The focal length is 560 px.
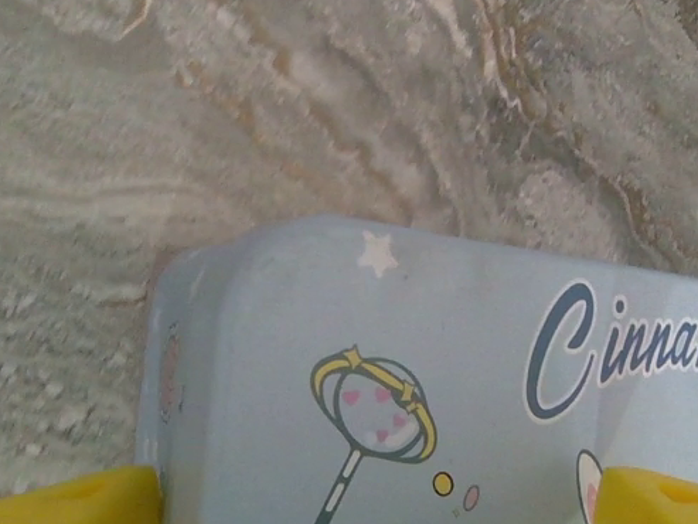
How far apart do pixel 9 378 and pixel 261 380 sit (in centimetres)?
8.2

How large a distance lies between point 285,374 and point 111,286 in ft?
0.25

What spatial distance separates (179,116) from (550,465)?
0.365 ft

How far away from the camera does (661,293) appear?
0.10m

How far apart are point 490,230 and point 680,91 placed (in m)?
0.12

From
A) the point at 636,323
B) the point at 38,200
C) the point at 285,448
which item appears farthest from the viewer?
the point at 38,200

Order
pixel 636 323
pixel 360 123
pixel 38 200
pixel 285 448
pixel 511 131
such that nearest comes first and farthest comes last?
pixel 285 448 → pixel 636 323 → pixel 38 200 → pixel 360 123 → pixel 511 131

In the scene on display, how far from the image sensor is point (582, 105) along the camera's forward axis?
0.674 ft

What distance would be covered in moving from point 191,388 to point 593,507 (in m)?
0.07

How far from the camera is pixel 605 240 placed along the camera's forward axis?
0.699 feet

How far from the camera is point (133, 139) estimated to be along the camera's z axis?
0.429 ft

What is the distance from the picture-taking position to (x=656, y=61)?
0.23 metres

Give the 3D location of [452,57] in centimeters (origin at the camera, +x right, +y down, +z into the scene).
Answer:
(3.2, -6.4, 17.6)

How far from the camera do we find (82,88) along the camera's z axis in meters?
0.13

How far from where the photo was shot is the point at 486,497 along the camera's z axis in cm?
8.4

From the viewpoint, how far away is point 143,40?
132mm

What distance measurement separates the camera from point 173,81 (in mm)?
135

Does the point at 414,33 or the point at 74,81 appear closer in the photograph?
the point at 74,81

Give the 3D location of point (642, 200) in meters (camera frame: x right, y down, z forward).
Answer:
(0.119, -0.025, 0.223)

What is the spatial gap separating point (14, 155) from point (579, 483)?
5.11 inches

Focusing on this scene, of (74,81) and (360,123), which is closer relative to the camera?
(74,81)

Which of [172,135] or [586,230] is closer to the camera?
[172,135]

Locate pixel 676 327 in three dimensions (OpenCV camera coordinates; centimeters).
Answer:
(6.5, 1.3, 10.8)
